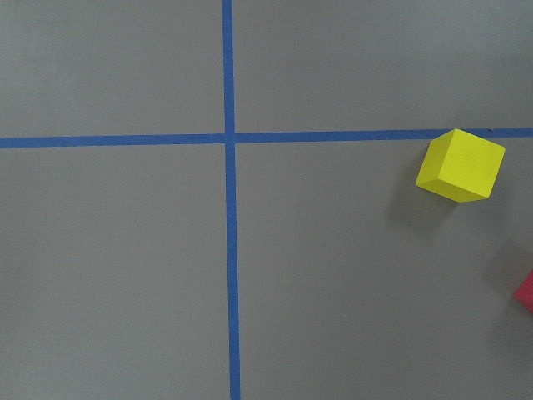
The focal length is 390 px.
To grasp the block at (460, 168), what opening width is needed?
[A] 66 mm
[B] 34 mm
A

Estimate depth: the block at (460, 168).
[A] 342 mm
[B] 731 mm
A

